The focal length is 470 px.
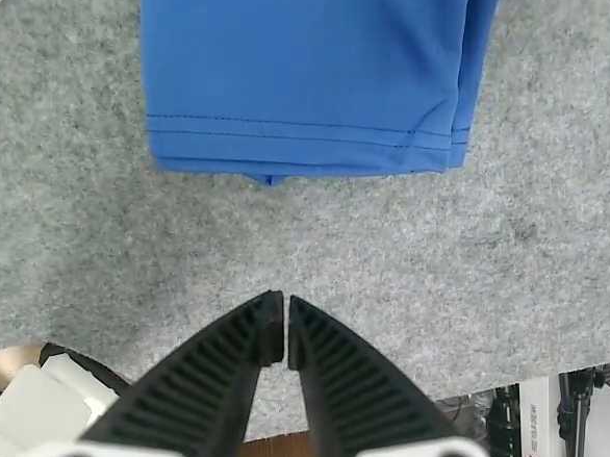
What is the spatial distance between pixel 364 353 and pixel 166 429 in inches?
1.78

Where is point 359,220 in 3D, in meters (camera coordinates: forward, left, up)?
(0.252, -0.029, 0.004)

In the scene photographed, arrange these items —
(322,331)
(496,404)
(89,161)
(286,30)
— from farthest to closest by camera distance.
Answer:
(496,404) → (89,161) → (286,30) → (322,331)

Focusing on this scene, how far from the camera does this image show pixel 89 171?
9.00 inches

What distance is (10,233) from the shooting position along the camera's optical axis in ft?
0.768

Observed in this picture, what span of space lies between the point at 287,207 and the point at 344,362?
147mm

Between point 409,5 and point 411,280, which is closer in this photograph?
point 409,5

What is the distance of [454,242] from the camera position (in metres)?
0.262

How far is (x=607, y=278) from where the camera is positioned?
281mm

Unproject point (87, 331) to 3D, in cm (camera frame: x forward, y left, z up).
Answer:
(25.2, 11.5, -5.5)

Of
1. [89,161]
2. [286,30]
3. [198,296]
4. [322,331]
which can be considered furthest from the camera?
[198,296]

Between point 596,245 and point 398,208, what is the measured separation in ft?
0.411

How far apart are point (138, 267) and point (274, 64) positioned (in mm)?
125

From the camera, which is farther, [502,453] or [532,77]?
[502,453]

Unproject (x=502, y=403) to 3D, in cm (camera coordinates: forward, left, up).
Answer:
(115.7, -49.0, -43.4)

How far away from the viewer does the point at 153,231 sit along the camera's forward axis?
0.241m

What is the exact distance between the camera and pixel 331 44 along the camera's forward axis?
0.202 metres

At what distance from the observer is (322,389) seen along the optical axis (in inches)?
3.83

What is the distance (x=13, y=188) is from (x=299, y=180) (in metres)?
0.136

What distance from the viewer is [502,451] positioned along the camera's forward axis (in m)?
1.256

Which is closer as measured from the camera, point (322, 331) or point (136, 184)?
point (322, 331)

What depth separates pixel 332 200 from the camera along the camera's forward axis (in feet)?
0.809

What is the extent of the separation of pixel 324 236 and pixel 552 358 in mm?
171
